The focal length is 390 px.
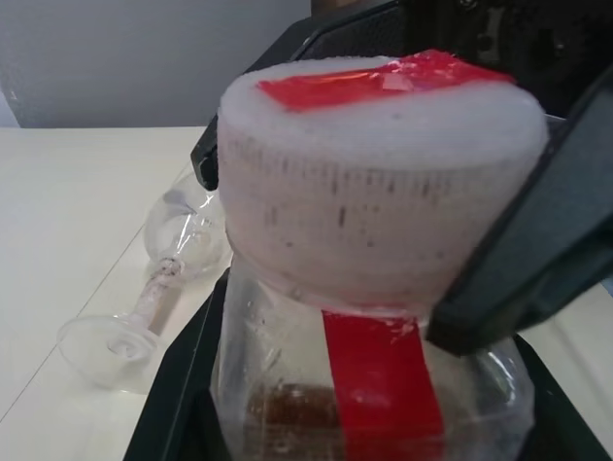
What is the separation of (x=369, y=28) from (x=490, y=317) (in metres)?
0.070

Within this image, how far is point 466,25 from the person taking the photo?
0.092 meters

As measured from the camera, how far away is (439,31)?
0.307ft

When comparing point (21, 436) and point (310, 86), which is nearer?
point (310, 86)

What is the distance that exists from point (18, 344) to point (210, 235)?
153 mm

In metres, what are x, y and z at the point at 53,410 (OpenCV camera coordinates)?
(-0.152, 0.109, 0.226)

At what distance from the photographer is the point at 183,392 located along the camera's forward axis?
0.061 metres

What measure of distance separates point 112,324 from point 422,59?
207 millimetres

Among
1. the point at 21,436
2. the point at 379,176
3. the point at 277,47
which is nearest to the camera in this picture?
the point at 379,176

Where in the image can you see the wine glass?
(164,280)

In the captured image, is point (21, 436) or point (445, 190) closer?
point (445, 190)

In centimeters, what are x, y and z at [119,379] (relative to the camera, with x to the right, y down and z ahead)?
(-11.9, 9.5, 24.1)

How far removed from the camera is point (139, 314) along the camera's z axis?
235mm

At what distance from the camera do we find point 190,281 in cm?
30.9

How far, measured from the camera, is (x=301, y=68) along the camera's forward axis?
70 millimetres

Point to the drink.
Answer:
(315, 410)

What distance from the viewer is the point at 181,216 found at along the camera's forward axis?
0.302 meters

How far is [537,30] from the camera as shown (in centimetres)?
8.5
